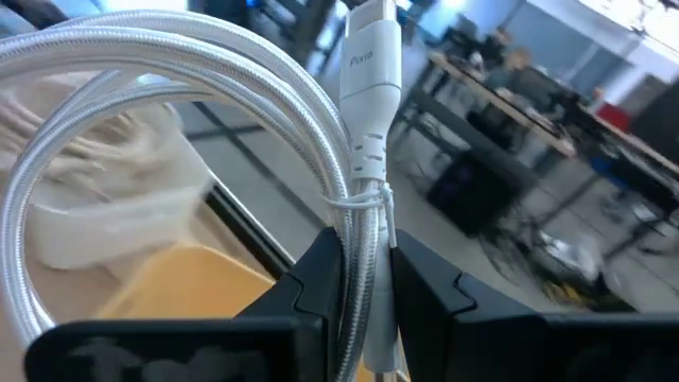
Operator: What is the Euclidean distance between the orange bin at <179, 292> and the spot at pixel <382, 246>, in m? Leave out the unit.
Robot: 0.24
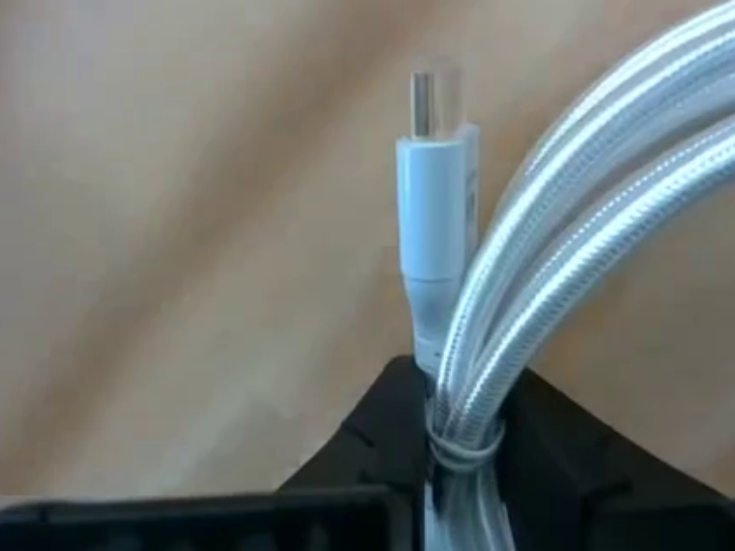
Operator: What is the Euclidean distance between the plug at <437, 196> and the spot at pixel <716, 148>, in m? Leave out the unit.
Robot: 0.04
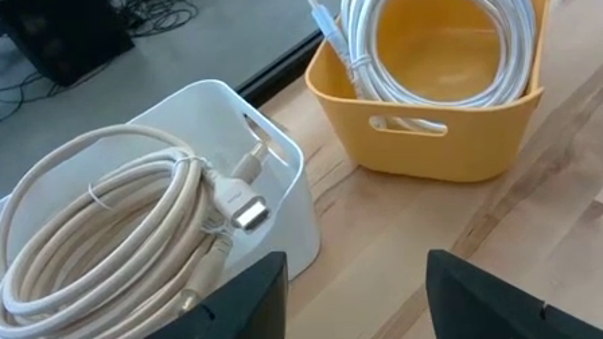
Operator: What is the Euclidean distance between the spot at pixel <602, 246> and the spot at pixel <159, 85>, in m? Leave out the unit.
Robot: 2.21
